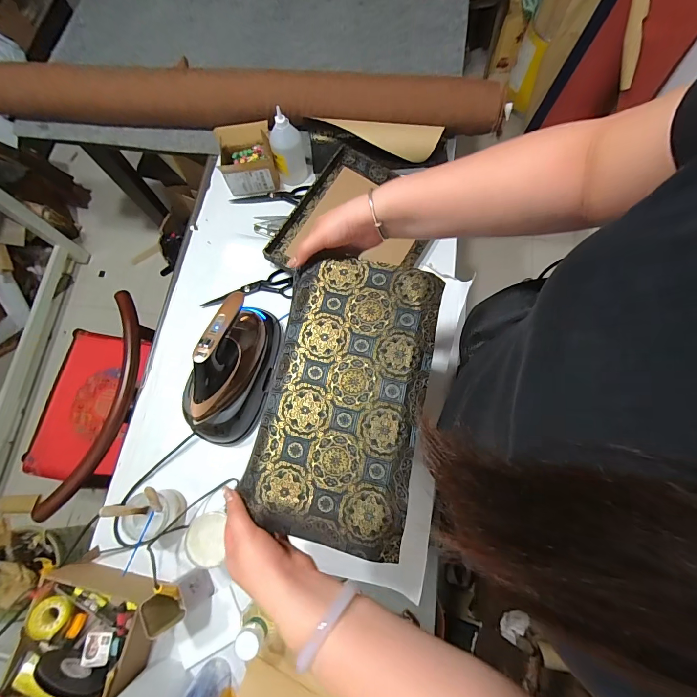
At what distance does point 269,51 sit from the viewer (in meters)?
1.121

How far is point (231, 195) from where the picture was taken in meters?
0.936

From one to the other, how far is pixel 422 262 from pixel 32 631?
1.005 metres

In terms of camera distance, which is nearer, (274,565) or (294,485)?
(274,565)

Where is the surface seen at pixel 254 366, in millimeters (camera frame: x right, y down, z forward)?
(-195, 38, 737)

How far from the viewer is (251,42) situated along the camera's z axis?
3.659ft

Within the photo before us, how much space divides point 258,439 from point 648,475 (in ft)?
1.221

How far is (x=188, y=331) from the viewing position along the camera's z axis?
846 mm

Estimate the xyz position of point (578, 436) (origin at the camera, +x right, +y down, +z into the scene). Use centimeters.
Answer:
(12.5, 4.8, 19.6)

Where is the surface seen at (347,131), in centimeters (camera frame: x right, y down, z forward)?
(-0.4, -56.3, 92.3)

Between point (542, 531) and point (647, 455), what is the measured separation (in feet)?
0.199

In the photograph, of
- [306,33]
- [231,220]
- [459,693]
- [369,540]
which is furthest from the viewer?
[306,33]

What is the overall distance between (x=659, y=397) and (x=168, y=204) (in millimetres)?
1692

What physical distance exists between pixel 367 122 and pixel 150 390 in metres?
0.839

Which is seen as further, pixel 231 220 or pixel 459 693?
pixel 231 220

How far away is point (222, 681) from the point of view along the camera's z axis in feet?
2.117

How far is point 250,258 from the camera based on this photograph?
0.893m

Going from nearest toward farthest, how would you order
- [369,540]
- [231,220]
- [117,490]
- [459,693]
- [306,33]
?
[459,693] < [369,540] < [117,490] < [231,220] < [306,33]

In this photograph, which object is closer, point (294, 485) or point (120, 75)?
point (294, 485)

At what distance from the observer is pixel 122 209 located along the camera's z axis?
1749 millimetres

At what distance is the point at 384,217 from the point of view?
1.419 ft

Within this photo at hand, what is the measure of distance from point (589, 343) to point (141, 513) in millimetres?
782

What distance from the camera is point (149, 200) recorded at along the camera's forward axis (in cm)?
142.4
